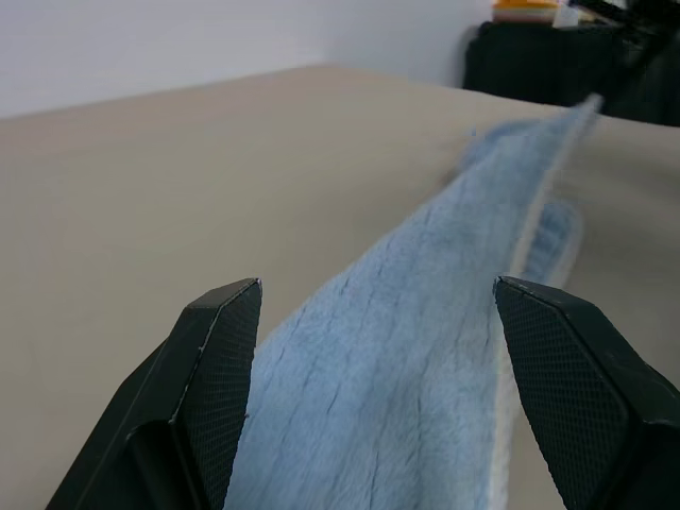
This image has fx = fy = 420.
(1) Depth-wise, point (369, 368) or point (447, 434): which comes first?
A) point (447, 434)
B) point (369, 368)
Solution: A
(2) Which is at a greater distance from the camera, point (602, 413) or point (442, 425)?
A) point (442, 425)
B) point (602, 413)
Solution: A
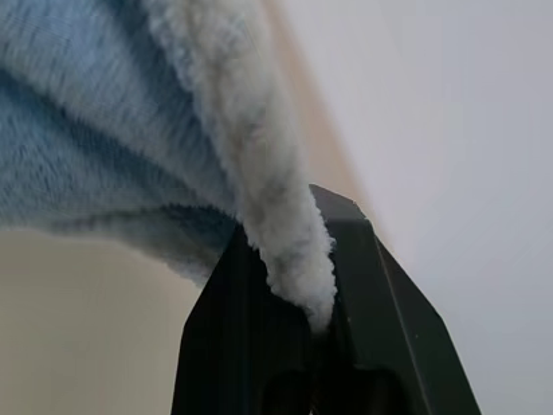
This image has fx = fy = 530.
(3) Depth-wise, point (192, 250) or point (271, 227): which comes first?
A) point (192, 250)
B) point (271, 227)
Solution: B
